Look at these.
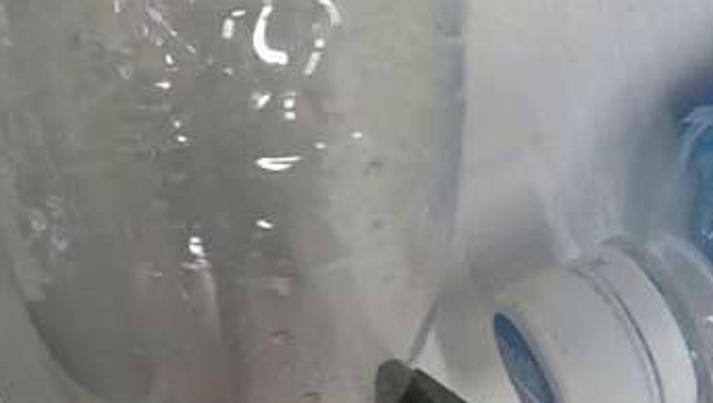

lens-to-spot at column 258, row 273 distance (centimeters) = 12
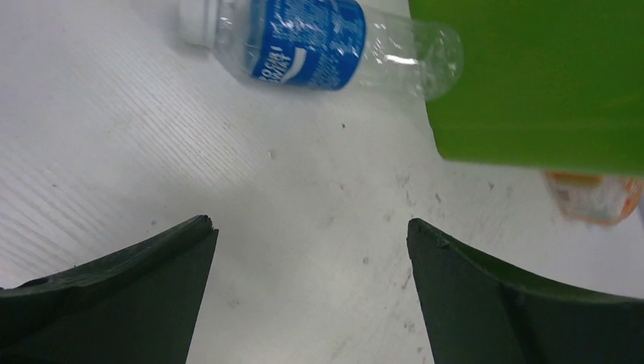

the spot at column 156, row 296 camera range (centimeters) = 10
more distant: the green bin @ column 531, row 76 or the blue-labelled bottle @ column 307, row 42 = green bin
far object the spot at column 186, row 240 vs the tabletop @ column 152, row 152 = tabletop @ column 152, row 152
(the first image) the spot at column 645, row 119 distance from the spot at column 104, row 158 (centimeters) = 11
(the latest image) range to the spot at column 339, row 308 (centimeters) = 30
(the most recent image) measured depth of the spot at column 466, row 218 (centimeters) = 38
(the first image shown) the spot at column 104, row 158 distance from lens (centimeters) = 11
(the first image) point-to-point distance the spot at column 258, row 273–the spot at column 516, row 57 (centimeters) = 7
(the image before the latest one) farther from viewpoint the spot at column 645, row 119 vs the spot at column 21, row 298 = spot at column 645, row 119
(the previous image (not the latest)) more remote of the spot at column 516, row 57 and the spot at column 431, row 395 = spot at column 516, row 57
